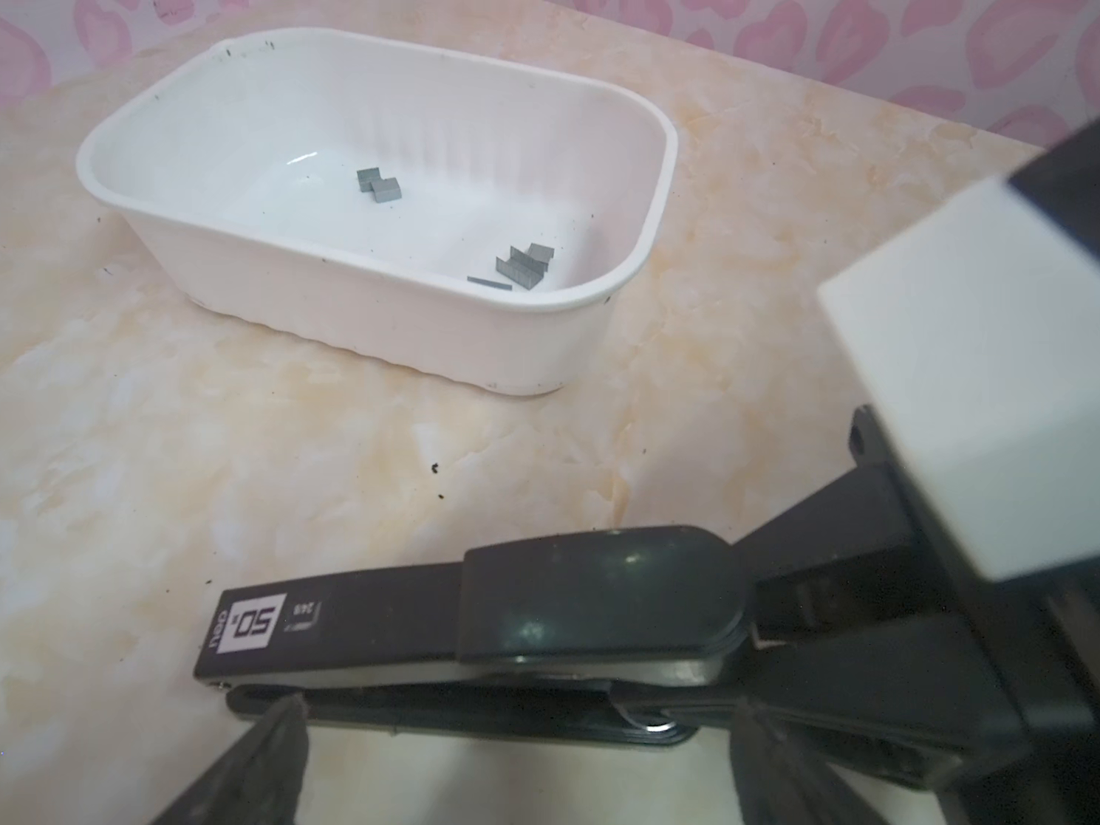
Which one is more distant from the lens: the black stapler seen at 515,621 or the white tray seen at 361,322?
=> the white tray
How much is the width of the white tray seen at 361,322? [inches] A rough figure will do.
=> 6 in
